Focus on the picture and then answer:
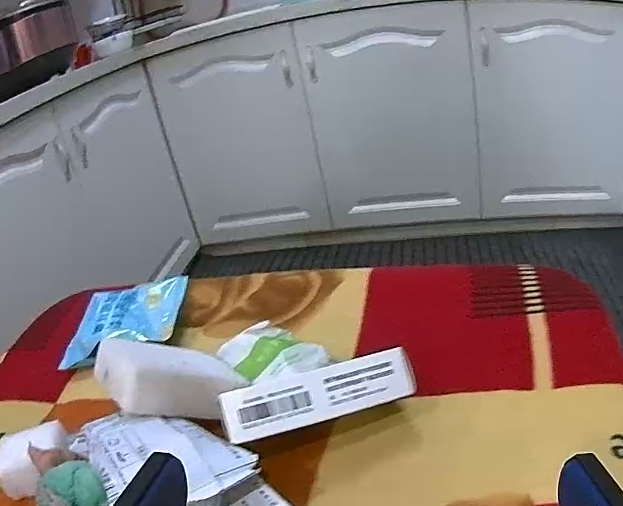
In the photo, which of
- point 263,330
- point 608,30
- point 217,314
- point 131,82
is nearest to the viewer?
point 263,330

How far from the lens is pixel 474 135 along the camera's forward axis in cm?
128.0

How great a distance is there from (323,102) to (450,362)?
112.2 centimetres

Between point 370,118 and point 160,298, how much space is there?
1035mm

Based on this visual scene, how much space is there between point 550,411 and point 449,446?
6.6 cm

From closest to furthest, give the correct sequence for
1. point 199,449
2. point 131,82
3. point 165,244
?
point 199,449, point 131,82, point 165,244

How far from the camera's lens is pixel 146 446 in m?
0.220

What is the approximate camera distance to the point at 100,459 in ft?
0.705

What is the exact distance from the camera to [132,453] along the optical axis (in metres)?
0.216

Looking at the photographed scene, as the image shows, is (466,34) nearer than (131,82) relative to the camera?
Yes

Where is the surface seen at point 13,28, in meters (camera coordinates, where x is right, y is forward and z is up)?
(-0.736, 0.950, 0.573)

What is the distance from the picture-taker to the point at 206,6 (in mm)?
1713

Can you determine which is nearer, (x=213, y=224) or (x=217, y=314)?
(x=217, y=314)

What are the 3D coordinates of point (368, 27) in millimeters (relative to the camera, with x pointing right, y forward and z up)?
(133, 1186, 596)

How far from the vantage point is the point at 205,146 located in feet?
4.751

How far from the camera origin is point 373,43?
1.205 meters

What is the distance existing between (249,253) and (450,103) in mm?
785

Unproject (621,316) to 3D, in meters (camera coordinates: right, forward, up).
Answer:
(0.731, 0.988, -0.130)

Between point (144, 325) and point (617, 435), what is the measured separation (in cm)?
35.6

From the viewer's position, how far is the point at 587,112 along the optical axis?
1164mm

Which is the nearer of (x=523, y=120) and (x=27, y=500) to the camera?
(x=27, y=500)

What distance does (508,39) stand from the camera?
1122 mm

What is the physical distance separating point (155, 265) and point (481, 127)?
3.220 ft
